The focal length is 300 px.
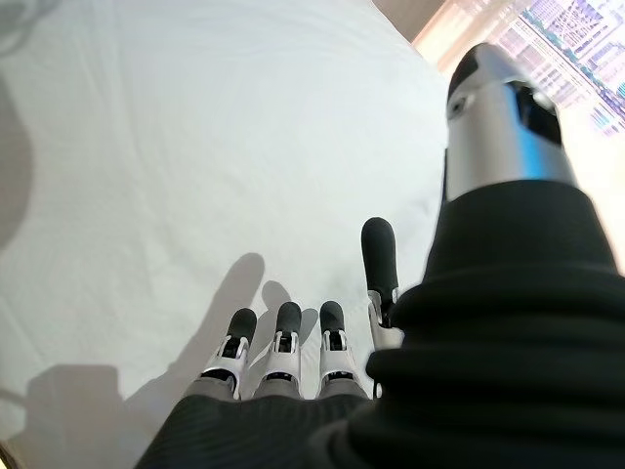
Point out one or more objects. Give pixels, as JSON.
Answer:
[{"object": "sheet", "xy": [187, 148]}]

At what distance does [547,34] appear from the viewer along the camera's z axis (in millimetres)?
1727
